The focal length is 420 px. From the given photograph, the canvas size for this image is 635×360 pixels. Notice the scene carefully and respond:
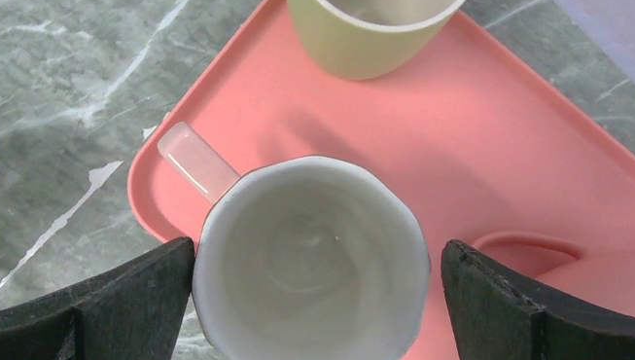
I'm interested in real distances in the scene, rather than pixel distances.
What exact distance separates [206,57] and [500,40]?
191 millimetres

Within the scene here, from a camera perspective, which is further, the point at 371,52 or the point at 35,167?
the point at 35,167

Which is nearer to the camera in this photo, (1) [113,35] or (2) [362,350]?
(2) [362,350]

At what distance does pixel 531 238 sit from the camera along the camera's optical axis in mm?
266

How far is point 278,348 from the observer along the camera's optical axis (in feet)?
0.480

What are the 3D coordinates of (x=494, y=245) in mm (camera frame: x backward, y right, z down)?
(-266, 114, 42)

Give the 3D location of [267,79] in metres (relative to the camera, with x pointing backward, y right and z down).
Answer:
(-0.262, -0.030, -0.061)

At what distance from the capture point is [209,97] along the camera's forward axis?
0.258 m

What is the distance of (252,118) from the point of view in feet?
0.852

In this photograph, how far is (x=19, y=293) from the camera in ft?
0.805

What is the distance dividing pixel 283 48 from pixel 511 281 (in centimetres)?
20.8

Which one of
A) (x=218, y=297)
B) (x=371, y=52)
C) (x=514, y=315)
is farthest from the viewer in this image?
(x=371, y=52)

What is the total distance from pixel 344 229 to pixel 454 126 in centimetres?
13.6

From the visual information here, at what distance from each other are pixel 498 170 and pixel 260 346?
0.644 ft

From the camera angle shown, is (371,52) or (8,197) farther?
(8,197)

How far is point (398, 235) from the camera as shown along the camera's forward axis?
0.478 feet

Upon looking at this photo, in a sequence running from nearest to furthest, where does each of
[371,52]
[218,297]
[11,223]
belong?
[218,297], [371,52], [11,223]

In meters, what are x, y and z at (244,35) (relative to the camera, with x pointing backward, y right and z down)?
(-0.256, -0.043, -0.086)

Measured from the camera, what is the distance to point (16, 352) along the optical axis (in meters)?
0.068

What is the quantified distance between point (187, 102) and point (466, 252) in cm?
18.6

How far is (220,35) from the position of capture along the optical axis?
0.264 meters

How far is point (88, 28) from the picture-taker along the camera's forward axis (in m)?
0.259
